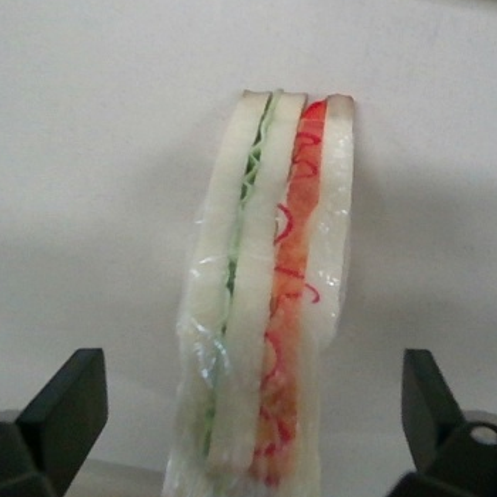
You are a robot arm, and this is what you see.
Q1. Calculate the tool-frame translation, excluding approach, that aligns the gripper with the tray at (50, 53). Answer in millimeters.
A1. 88 left; 94 up

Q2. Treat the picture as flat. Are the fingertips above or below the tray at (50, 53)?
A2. Below

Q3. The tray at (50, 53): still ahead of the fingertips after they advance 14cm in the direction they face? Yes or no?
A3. No

